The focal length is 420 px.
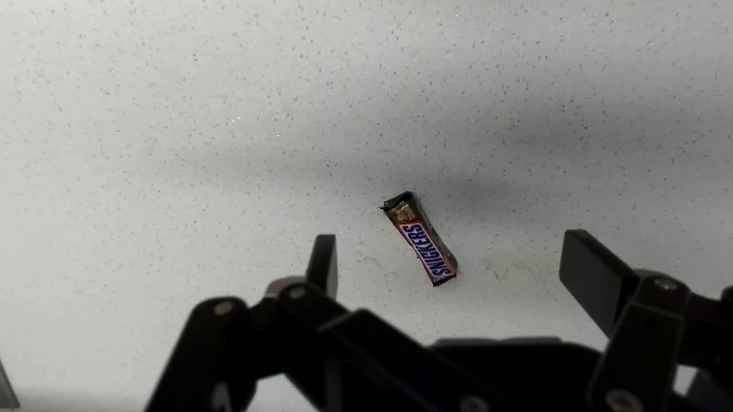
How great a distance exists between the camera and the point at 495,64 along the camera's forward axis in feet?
1.241

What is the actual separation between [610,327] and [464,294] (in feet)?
1.215

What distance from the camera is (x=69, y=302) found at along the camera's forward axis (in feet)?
1.796

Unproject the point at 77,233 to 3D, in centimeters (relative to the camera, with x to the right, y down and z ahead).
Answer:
(-34.6, 3.2, 49.8)

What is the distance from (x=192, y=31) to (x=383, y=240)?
28.0 centimetres

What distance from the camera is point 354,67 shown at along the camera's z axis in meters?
0.390

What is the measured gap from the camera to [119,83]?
1.362 ft

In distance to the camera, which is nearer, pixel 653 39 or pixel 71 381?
pixel 653 39

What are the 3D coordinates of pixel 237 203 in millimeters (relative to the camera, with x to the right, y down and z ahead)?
(-146, -4, 462)

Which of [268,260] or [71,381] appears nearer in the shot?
[268,260]

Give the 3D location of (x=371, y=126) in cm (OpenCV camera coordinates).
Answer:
(0.2, -7.9, 41.2)

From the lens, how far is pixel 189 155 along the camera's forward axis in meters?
0.443

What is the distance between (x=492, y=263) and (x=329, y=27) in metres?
0.298

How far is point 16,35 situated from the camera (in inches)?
15.92

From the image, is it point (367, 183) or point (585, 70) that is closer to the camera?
point (585, 70)

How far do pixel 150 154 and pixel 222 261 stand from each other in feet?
0.470

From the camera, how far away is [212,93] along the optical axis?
0.412 m

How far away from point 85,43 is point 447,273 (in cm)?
42.8

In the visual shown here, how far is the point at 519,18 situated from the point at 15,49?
0.476 meters

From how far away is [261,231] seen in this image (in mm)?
475

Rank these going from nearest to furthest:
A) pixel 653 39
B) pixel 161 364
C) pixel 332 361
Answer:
pixel 332 361 → pixel 653 39 → pixel 161 364

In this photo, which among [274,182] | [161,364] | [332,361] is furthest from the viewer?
[161,364]

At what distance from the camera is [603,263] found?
0.131 meters
